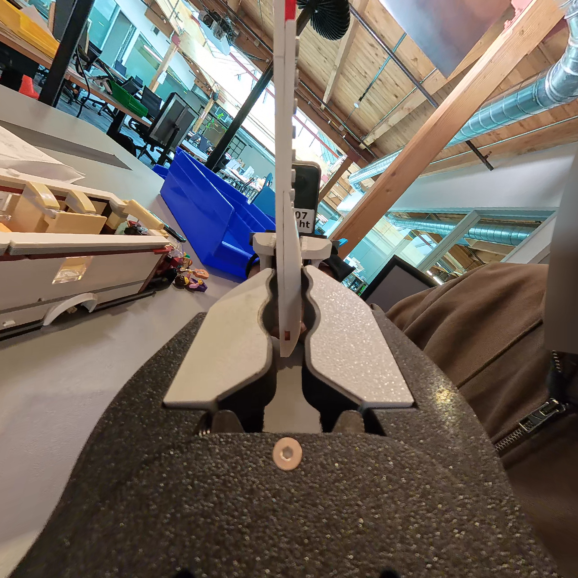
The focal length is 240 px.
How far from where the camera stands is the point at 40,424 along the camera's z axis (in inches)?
4.59

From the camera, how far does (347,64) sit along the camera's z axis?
4.051m

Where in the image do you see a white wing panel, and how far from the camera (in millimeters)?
[286, 156], 102 millimeters

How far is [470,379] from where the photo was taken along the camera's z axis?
265mm

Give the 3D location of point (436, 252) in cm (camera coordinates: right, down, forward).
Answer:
(185.8, -46.0, 305.1)

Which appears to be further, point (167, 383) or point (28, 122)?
point (28, 122)

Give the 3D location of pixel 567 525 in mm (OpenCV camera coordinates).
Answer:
(181, 154, 158)

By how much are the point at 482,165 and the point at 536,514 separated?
4.320 metres

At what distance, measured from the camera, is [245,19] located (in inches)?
188.78

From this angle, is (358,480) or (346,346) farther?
(346,346)

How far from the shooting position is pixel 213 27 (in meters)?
4.540

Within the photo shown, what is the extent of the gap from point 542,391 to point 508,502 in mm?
261

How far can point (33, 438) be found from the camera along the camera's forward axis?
4.39 inches

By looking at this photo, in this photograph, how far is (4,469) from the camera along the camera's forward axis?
0.325ft

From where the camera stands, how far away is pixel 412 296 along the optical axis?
0.446 m

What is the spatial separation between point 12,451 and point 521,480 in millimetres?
321

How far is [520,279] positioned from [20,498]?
1.550ft

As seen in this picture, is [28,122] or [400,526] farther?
[28,122]
